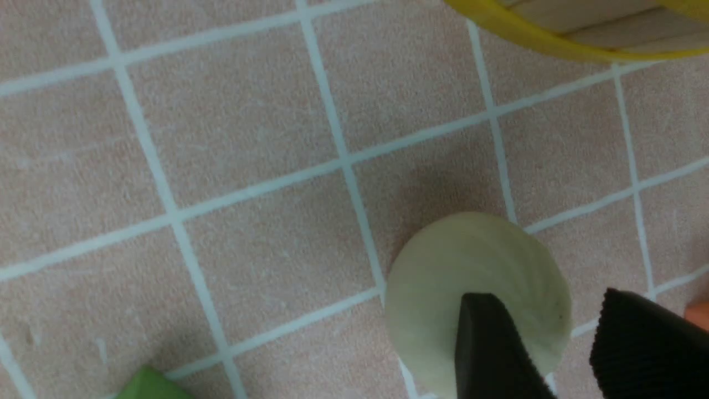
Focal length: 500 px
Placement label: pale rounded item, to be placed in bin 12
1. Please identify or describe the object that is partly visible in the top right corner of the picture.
It is a yellow object with a smooth, curved edge, only part of which is in view.
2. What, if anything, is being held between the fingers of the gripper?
Nothing appears to be held.
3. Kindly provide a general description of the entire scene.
A pale, rounded object rests on a brownish surface marked with a grid of light lines, and dark gripper fingers extend into view from the bottom. Parts of a yellow object, a green object and an orange-red object are visible near the edges of the picture.
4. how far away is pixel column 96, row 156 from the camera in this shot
0.126 metres or so.
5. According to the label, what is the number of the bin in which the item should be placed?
Bin 12
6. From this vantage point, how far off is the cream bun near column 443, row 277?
Roughly 0.128 metres.
